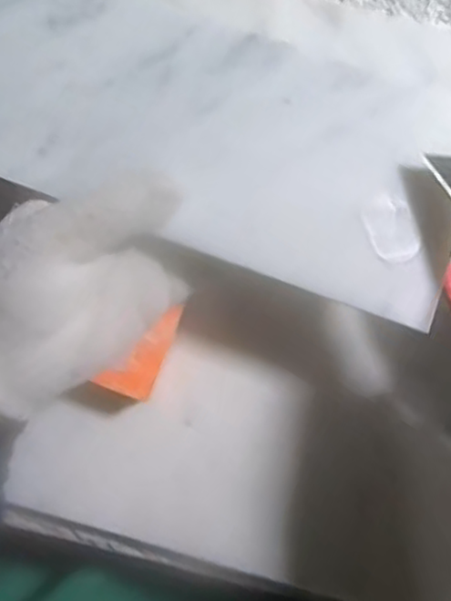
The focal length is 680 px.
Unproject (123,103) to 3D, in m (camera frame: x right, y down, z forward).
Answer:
(-0.046, -0.089, 0.293)

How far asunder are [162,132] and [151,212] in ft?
0.136

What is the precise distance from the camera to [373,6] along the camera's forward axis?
0.379 metres

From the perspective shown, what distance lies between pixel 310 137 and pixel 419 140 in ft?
0.157

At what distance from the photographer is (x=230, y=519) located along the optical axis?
0.363 meters

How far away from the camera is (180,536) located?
36.1 centimetres

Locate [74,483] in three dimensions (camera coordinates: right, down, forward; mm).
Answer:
(-74, 87, 352)

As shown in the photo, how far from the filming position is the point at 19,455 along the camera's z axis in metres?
0.344

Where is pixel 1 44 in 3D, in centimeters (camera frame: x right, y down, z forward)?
(-10.4, -11.8, 29.5)

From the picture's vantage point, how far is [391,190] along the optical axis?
0.289m

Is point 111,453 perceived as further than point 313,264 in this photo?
Yes

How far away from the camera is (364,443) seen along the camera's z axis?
14.18 inches

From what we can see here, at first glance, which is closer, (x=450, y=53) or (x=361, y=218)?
(x=361, y=218)

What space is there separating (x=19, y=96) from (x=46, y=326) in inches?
4.11

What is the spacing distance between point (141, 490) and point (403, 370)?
0.144m

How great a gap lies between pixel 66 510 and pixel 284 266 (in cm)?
16.5

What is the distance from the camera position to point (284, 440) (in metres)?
0.365

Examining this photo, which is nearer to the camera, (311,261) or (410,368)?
(311,261)

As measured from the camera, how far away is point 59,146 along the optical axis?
0.293 metres

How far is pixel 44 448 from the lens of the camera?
348 millimetres

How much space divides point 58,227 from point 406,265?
14.5 centimetres
